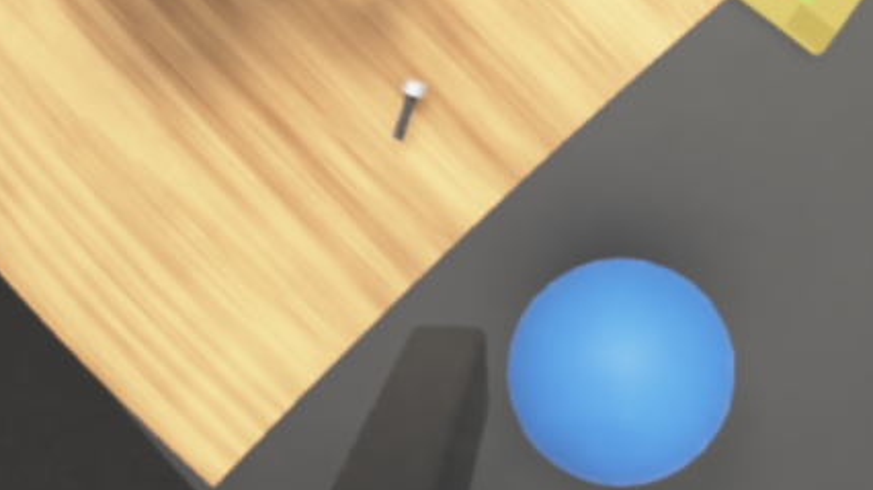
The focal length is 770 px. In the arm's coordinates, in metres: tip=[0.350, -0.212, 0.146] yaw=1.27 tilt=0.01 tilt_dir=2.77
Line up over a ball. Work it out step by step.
Ball: at (619, 372)
Spot straight below the gripper: (642, 214)
Error right in the picture ≈ -0.009 m
Error up in the picture ≈ -0.027 m
Picture right, in the arm's axes = (cos(yaw), sin(yaw)) = (cos(1.27), sin(1.27)) = (0.296, 0.955)
Picture up, in the arm's axes = (-sin(yaw), cos(yaw)) = (-0.955, 0.296)
Move = error right * picture right + error up * picture up = -0.009 * (0.296, 0.955) + (-0.027) * (-0.955, 0.296) = (0.023, -0.017) m
Target = tip + move = (0.350, -0.212) + (0.023, -0.017) = (0.373, -0.229) m
Length of the move = sqrt(0.023^2 + (-0.017)^2) = 0.029 m
Lined up before moving (within 0.02 m)? 0.029 >= 0.02, so no
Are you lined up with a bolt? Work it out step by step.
Bolt: at (410, 99)
Spot straight below the gripper: (642, 214)
Error right in the picture ≈ -0.071 m
Error up in the picture ≈ 0.036 m
Picture right, in the arm's axes = (cos(yaw), sin(yaw)) = (cos(1.27), sin(1.27)) = (0.296, 0.955)
Picture up, in the arm's axes = (-sin(yaw), cos(yaw)) = (-0.955, 0.296)
Move = error right * picture right + error up * picture up = -0.071 * (0.296, 0.955) + 0.036 * (-0.955, 0.296) = (-0.055, -0.057) m
Target = tip + move = (0.350, -0.212) + (-0.055, -0.057) = (0.295, -0.269) m
Length of the move = sqrt((-0.055)^2 + (-0.057)^2) = 0.079 m
Lined up (within 0.02 m)? 0.079 >= 0.02, so no
